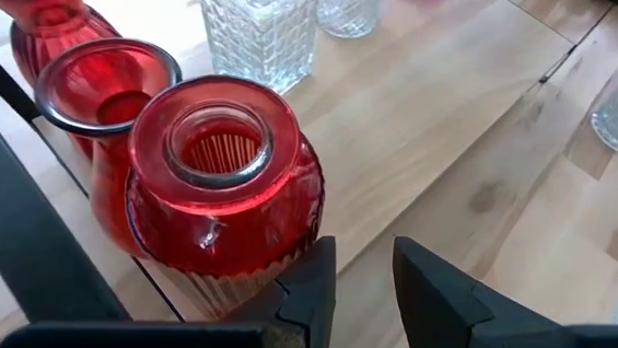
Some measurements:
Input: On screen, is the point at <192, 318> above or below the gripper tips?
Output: below
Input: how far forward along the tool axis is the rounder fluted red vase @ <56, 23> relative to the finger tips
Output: about 52 millimetres
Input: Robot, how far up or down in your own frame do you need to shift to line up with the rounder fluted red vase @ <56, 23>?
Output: 70 millimetres up
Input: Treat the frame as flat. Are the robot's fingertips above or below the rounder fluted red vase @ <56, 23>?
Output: below
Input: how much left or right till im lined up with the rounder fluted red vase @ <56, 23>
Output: 119 millimetres to the left
